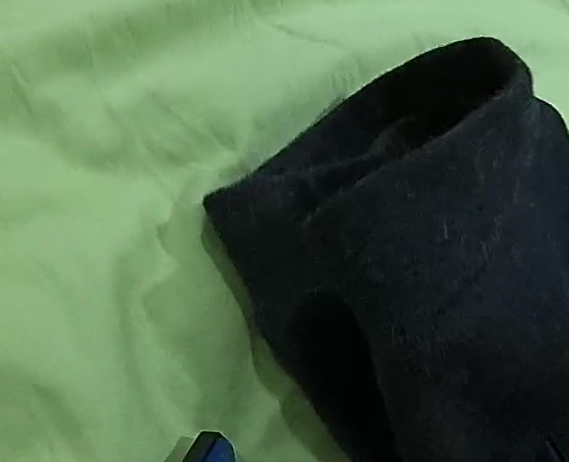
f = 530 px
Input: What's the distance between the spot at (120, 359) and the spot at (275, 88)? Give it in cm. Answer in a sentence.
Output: I get 10.4 centimetres.
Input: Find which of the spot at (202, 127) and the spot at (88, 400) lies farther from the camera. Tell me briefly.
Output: The spot at (202, 127).
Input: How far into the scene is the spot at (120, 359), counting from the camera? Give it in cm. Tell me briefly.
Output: Approximately 11.8 centimetres.
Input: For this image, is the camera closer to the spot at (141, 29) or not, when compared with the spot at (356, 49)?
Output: yes
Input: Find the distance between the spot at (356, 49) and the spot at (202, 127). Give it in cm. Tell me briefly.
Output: About 8.1 centimetres apart.
